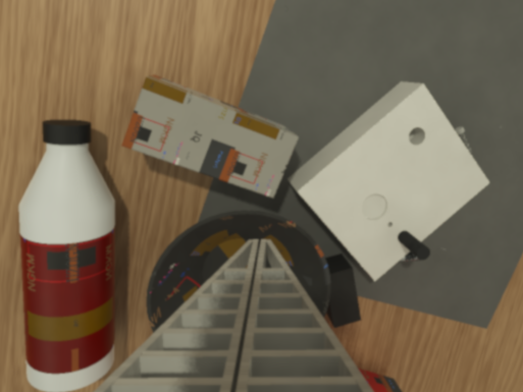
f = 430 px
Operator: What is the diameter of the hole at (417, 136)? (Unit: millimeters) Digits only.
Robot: 14
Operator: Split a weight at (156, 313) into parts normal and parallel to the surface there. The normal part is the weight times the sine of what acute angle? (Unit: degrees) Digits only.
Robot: 36
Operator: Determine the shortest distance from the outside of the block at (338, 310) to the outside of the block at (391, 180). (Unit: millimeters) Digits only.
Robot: 7
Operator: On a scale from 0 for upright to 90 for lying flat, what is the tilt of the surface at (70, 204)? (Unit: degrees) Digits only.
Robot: 60
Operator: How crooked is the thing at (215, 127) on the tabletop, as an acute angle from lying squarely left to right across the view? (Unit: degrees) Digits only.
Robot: 22
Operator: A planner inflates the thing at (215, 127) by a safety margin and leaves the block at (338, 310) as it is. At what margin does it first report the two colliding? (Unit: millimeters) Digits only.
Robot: 94
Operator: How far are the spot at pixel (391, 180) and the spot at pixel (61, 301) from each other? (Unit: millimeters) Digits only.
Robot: 256
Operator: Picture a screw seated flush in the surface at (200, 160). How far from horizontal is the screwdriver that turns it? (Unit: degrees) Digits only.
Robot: 90
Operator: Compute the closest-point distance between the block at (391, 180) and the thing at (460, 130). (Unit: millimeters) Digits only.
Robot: 12
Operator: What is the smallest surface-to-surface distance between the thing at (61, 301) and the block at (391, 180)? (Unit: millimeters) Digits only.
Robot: 135
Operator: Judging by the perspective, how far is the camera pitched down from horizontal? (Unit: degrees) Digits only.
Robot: 71
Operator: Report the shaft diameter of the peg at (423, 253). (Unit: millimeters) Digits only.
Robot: 11
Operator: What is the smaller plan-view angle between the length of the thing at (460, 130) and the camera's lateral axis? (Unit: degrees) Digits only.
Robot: 58
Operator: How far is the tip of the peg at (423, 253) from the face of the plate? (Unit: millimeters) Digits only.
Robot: 33
